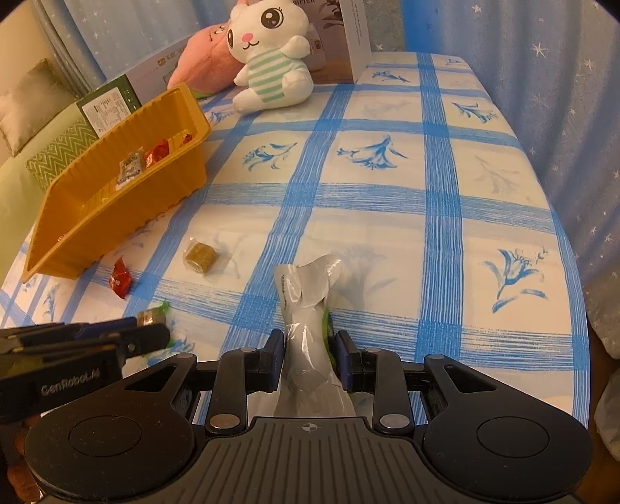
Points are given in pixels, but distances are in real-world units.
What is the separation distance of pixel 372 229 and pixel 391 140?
115 mm

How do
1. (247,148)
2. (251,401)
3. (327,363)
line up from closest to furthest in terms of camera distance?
(327,363)
(251,401)
(247,148)

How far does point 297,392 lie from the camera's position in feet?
0.415

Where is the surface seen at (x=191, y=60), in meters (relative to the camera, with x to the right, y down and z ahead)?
(-0.197, -0.346, 0.361)

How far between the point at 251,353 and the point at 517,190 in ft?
0.811

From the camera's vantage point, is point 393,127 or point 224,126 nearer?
point 393,127

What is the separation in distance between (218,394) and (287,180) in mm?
224

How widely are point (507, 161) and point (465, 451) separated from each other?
27.5 centimetres

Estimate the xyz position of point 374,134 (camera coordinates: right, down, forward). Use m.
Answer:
(0.067, -0.138, 0.272)

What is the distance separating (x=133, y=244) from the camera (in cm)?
26.9

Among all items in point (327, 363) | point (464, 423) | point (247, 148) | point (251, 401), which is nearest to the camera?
point (464, 423)

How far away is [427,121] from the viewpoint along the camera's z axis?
27.1 cm

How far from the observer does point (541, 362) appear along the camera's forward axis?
0.431ft

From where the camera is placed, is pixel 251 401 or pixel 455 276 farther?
pixel 455 276

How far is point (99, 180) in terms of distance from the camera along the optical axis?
0.343m

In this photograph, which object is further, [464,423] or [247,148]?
[247,148]

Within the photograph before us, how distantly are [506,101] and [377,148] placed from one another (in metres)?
0.409

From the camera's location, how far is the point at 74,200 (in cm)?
33.5

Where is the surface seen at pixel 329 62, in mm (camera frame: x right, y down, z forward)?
(28, -294, 338)

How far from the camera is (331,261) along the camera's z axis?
16.3cm

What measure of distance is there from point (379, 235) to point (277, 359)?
0.135 meters

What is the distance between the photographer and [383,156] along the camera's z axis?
25.2cm

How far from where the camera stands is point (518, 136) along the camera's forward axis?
449 millimetres
